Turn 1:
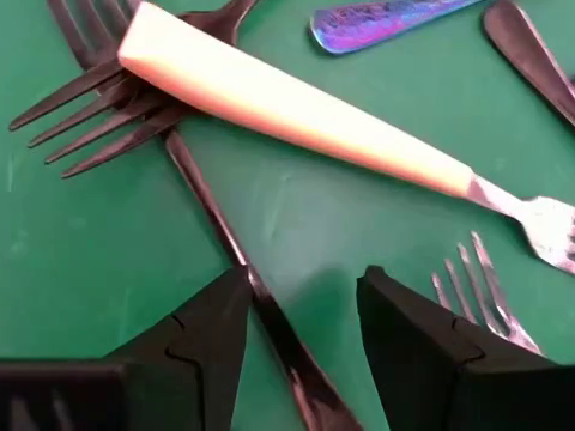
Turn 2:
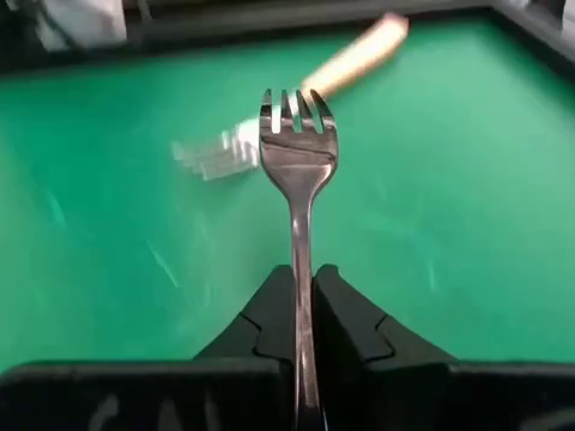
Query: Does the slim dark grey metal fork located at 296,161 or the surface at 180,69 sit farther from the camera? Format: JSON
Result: {"result": "surface at 180,69"}
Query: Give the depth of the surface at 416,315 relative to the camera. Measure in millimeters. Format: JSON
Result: {"result_mm": 158}
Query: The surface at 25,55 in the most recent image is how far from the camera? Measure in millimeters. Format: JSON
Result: {"result_mm": 237}
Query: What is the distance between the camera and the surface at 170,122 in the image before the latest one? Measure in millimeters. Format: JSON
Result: {"result_mm": 111}
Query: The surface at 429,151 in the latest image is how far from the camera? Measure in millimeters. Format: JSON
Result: {"result_mm": 220}
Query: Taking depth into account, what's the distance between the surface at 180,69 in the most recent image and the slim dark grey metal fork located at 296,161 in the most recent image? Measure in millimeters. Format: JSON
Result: {"result_mm": 175}
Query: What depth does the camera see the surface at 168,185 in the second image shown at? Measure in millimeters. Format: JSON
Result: {"result_mm": 187}
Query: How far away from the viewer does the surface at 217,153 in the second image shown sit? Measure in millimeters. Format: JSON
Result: {"result_mm": 202}
